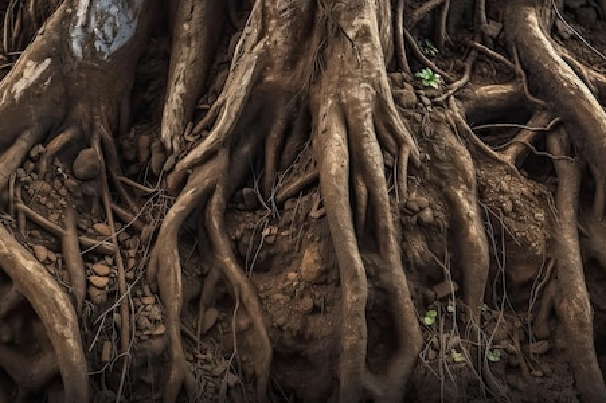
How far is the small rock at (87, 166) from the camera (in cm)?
347.3
